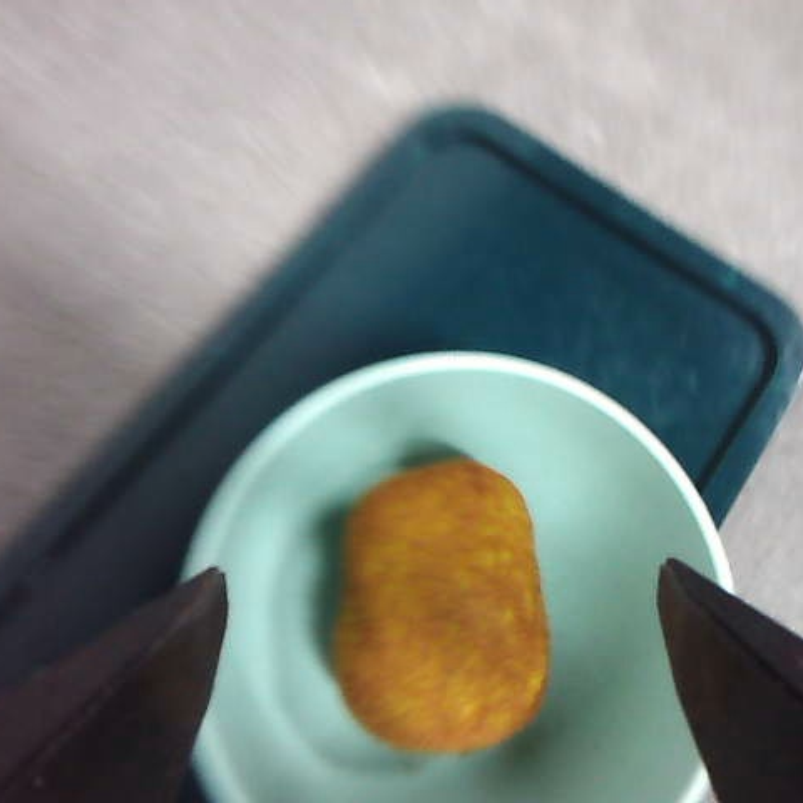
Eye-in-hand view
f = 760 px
the golden oval fruit distance along gripper axis: 5 centimetres
sideways and up-down TCP shift to the golden oval fruit: 0 centimetres left, 4 centimetres down
